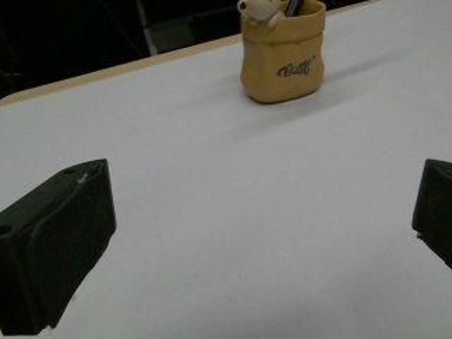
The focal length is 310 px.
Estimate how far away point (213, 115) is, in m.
0.292
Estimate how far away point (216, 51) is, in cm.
42.6
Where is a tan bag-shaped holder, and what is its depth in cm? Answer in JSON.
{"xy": [283, 62], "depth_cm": 27.6}
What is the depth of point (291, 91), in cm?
29.4
